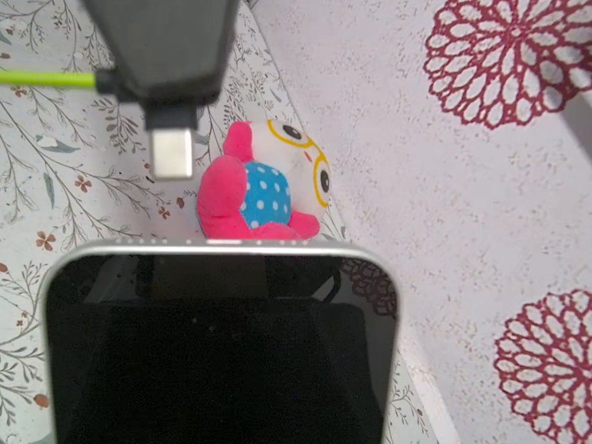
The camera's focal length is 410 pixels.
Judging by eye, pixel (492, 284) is 56.1cm from the camera.
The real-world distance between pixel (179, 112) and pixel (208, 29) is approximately 1.4cm.
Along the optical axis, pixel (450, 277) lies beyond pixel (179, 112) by 51.6cm.
